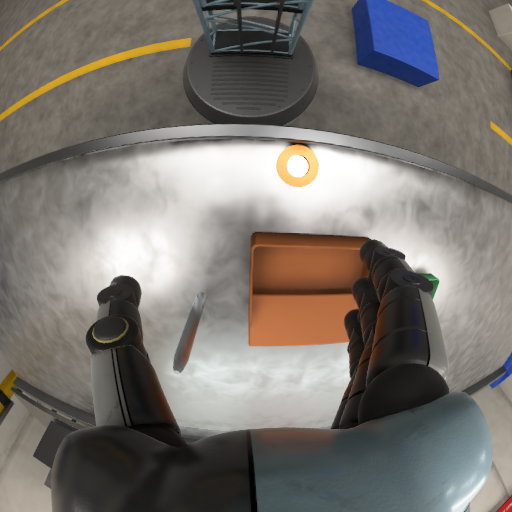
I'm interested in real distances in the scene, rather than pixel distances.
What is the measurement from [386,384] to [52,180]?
22.21 inches

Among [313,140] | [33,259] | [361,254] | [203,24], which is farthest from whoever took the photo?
[203,24]

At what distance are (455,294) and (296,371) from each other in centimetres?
49.5

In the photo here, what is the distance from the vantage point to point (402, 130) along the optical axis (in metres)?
1.021

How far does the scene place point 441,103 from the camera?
0.916 metres

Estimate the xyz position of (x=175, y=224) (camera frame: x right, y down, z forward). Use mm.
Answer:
(-137, -54, 361)

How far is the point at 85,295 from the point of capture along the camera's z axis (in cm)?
41.1

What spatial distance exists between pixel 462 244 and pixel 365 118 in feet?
3.235

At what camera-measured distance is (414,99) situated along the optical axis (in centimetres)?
93.3

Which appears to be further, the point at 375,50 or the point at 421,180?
the point at 375,50

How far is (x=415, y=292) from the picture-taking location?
7.1 cm

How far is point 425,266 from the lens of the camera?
16.00 inches

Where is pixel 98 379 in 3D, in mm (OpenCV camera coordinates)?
(-60, 47, 61)

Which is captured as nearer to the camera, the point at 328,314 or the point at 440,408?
the point at 440,408

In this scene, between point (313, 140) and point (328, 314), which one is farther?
point (328, 314)

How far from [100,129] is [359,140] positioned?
1.428 meters

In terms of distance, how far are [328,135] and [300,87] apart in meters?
0.681

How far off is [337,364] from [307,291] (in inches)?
10.03

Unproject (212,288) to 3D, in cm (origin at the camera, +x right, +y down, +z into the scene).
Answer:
(-8.1, 6.0, 40.8)

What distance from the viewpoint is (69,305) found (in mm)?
423

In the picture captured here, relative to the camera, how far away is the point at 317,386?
533 millimetres

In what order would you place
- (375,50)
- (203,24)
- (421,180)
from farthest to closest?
(375,50) → (203,24) → (421,180)

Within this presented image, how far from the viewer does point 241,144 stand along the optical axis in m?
0.318
